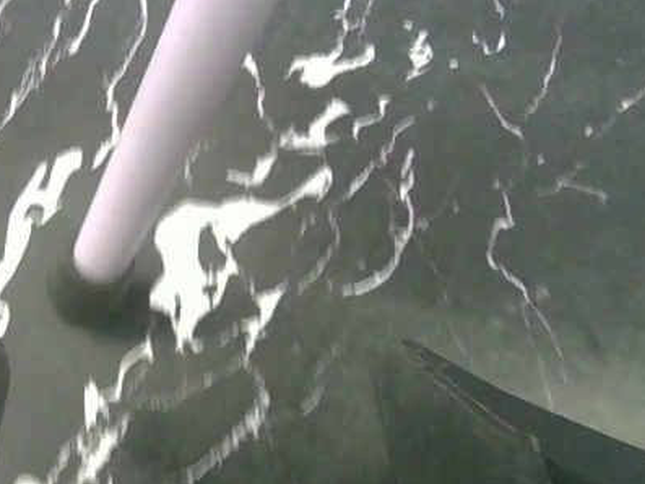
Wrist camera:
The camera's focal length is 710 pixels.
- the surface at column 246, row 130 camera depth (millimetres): 193
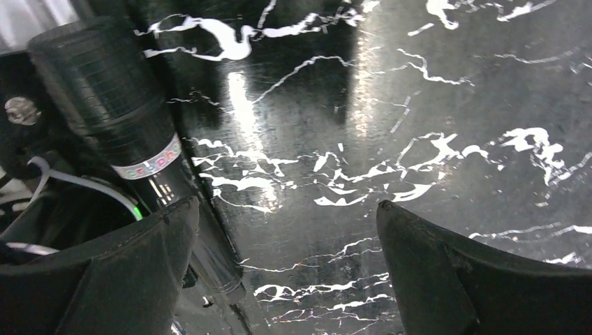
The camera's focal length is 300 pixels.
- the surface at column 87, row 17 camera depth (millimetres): 137
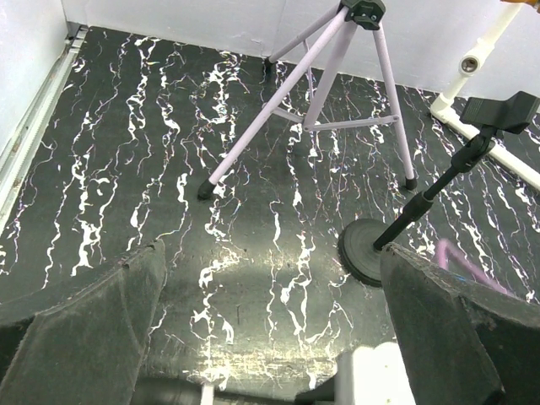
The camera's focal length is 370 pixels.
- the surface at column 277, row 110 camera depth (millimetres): 531
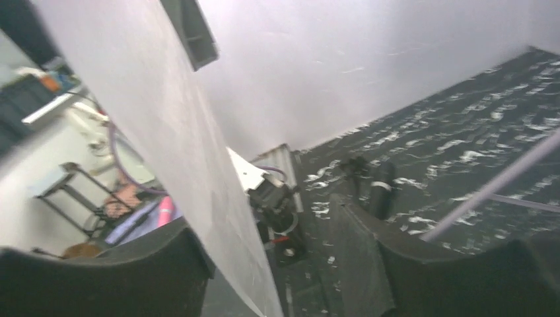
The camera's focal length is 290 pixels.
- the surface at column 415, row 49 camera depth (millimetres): 774
